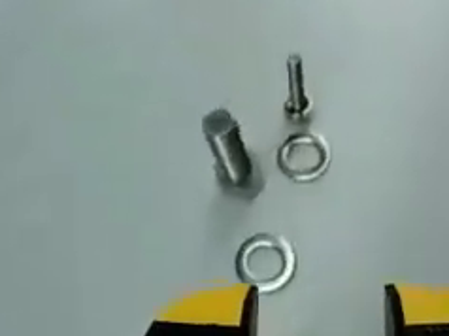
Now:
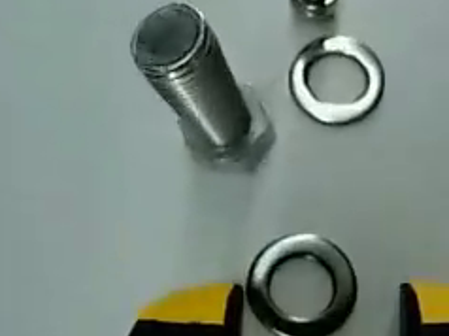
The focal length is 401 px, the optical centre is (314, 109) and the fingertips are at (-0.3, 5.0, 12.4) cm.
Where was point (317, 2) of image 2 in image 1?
[299, 112]
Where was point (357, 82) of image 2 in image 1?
[316, 159]
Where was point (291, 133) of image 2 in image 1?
[274, 181]
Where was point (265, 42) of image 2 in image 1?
[264, 125]
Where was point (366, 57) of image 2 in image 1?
[324, 147]
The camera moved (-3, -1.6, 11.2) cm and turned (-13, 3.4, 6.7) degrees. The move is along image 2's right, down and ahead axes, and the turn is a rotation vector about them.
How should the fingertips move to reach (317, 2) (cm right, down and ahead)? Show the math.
In image 1: (299, 112)
Lens distortion: small
Corrected for the turn = (299, 112) rotated by (13, -3.4, -6.7) degrees = (269, 23)
Parallax in x = 269 − 317 = -48 px
Pixels from centre = 269 − 314 = -45 px
Depth = (focal length × move right − pixels from centre × move ahead) ÷ parallax = (401 × (-3) − (-45) × 11.2) ÷ (-48) = (-1203 − (-504)) ÷ (-48) = -699 ÷ (-48) = 14.6 cm
Right of the camera = (x − centre x) × depth ÷ focal length = (317 − 314) × 14.6 ÷ 401 = 0.1 cm
Down from the camera = (y − centre y) × depth ÷ focal length = (2 − 109) × 14.6 ÷ 401 = -3.9 cm
Offset = (right, down, depth) − fingertips = (0.1, -3.9, 14.6) − (-0.3, 5.0, 12.4) = (0.4, -8.9, 2.2) cm
Is that point where the fingertips would close? no
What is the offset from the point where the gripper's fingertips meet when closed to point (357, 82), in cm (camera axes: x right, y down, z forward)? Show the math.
In image 1: (316, 159)
Lens distortion: small
Corrected for the turn = (316, 159) rotated by (13, -3.4, -6.7) degrees = (293, 69)
Parallax in x = 293 − 357 = -64 px
Pixels from centre = 293 − 314 = -21 px
Depth = (focal length × move right − pixels from centre × move ahead) ÷ parallax = (401 × (-3) − (-21) × 11.2) ÷ (-64) = (-1203 − (-235.2)) ÷ (-64) = -967.8 ÷ (-64) = 15.1 cm
Right of the camera = (x − centre x) × depth ÷ focal length = (357 − 314) × 15.1 ÷ 401 = 1.6 cm
Down from the camera = (y − centre y) × depth ÷ focal length = (82 − 109) × 15.1 ÷ 401 = -1.0 cm
Offset = (right, down, depth) − fingertips = (1.6, -1.0, 15.1) − (-0.3, 5.0, 12.4) = (1.9, -6.0, 2.7) cm
Is that point where the fingertips would close? no
